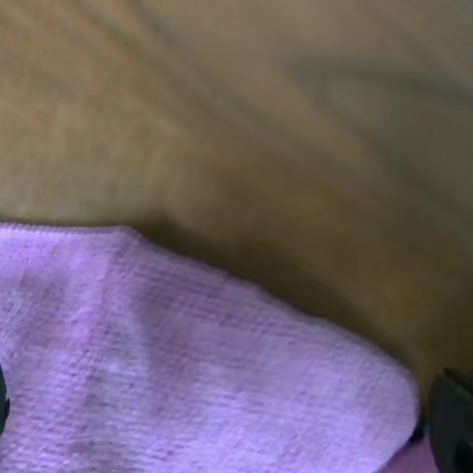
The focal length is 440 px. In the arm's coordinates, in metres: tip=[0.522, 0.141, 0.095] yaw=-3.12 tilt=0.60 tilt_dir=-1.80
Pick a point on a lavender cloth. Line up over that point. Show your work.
Lavender cloth: pixel (183, 384)
Going straight down, the gripper lands at: (176, 353)
Error right in the image ≈ 0.004 m
Error up in the image ≈ -0.014 m
Image right, in the arm's axes = (cos(yaw), sin(yaw)) = (cos(-3.12), sin(-3.12)) = (-1.000, -0.022)
Image up, in the arm's axes = (-sin(yaw), cos(yaw)) = (0.022, -1.000)
Move = error right * image right + error up * image up = 0.004 * (-1.000, -0.022) + (-0.014) * (0.022, -1.000) = (-0.004, 0.014) m
New position = tip + move = (0.522, 0.141) + (-0.004, 0.014) = (0.518, 0.155) m
Length of the move = sqrt((-0.004)^2 + 0.014^2) = 0.015 m
Lined up already (within 0.02 m)? 0.015 < 0.02, so yes
